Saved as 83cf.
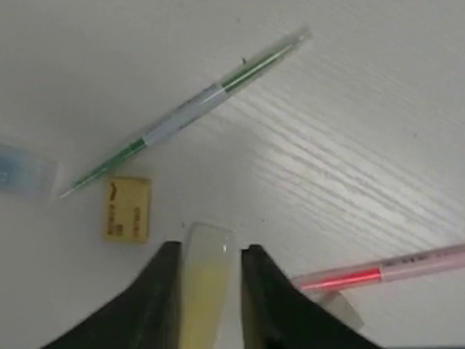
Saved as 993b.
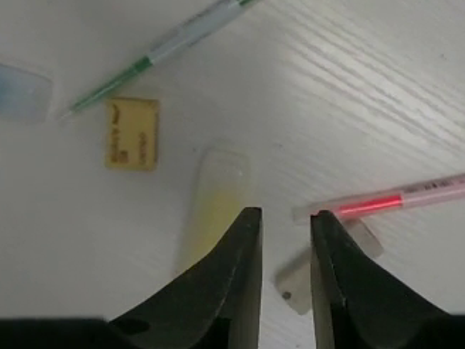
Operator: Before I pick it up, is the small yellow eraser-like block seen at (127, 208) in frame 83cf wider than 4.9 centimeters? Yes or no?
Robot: No.
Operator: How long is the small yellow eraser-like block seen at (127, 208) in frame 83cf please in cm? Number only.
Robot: 3.4
